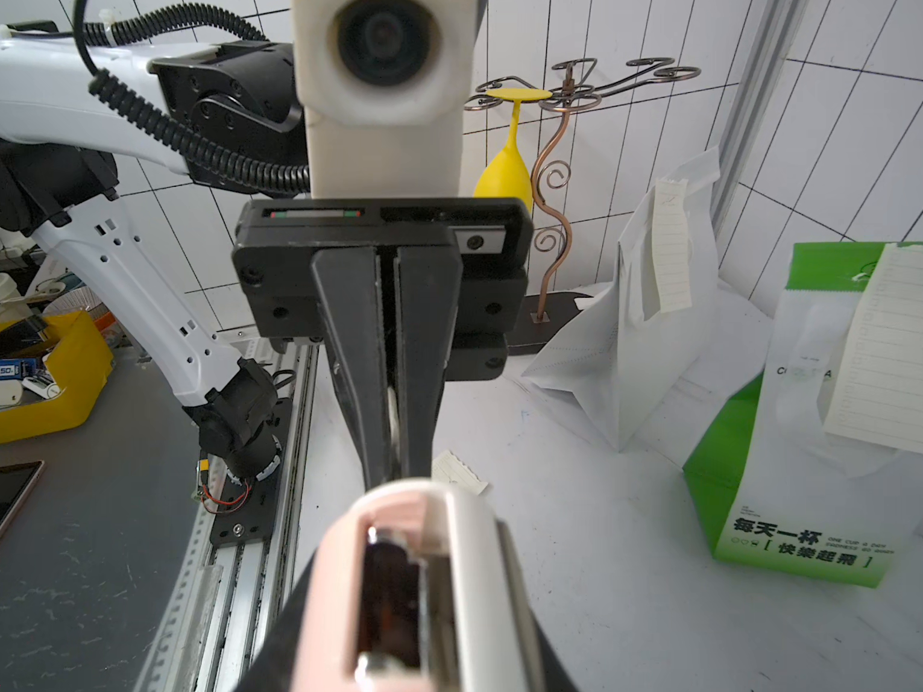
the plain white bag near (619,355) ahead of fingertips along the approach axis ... 300 mm
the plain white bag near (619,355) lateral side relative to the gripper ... right
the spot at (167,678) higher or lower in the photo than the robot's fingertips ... lower
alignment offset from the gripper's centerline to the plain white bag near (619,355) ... 217 mm to the right, then 112 mm down
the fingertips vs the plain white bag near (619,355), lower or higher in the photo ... lower
